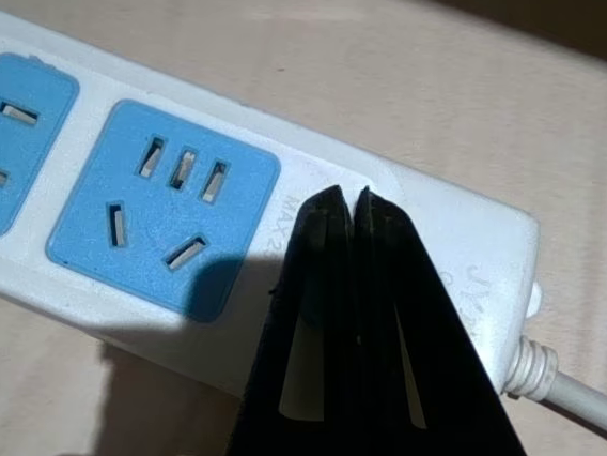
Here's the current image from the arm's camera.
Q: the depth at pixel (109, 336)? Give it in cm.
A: 13.7 cm
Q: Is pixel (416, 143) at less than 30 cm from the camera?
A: yes
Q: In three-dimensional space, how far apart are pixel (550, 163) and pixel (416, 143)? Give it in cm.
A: 3.2 cm
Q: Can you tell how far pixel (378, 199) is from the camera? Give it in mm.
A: 134 mm
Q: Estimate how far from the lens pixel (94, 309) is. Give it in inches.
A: 5.4 in
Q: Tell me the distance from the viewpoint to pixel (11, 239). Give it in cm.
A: 13.9 cm
